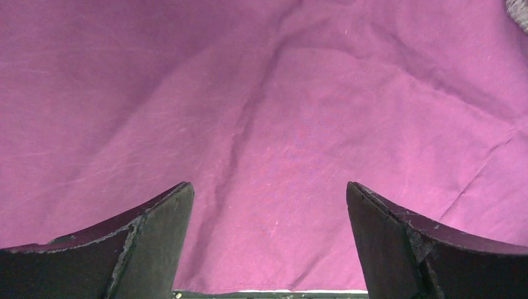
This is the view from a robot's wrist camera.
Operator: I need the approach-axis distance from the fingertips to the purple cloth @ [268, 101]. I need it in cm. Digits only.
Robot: 8.0
